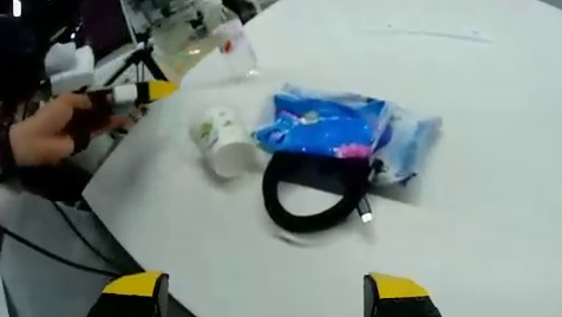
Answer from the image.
From the image, estimate how long the white paper cup really is. [centimeters] 9.1
Is the white paper cup's width bigger than 10 cm? Write 1 for yes and 0 for no. 0
Which of these two is further from the camera: the thin white strip, the blue snack packet? thin white strip
From the camera, how far is the white paper cup in centimeters? 27.9
